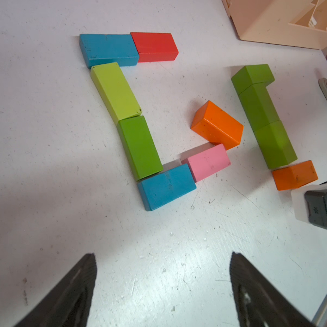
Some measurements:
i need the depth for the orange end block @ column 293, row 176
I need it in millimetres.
~257 millimetres
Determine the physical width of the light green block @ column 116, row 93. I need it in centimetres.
~3.2 centimetres
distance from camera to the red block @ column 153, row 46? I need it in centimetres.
~22.9 centimetres
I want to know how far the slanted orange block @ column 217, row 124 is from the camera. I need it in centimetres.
~22.3 centimetres
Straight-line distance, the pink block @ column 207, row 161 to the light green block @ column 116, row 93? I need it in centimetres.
~12.6 centimetres
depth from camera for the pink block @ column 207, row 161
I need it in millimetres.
~219 millimetres
